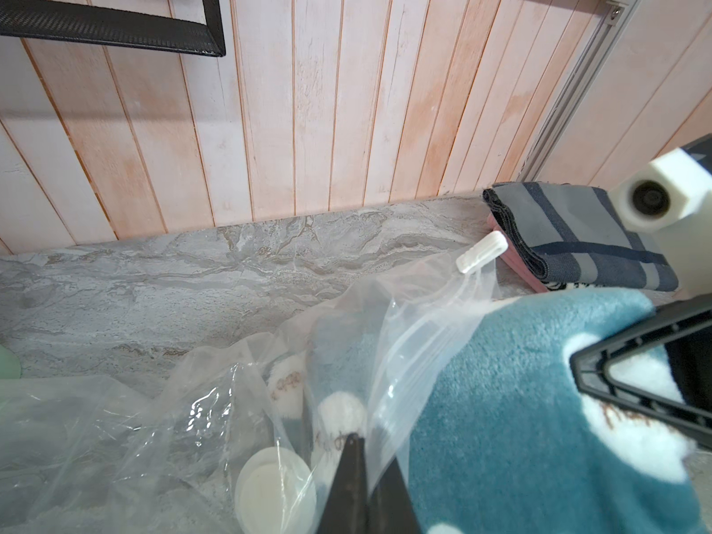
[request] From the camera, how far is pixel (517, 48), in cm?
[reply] Roughly 54.8 centimeters
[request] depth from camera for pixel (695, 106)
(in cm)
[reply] Roughly 50.6 centimeters
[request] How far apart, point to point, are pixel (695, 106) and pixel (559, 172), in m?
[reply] Roughly 0.239 meters
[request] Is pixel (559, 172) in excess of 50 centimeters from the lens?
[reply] Yes
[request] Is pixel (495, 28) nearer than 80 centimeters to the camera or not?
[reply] Yes
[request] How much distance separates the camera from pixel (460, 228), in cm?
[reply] Roughly 58.8 centimeters
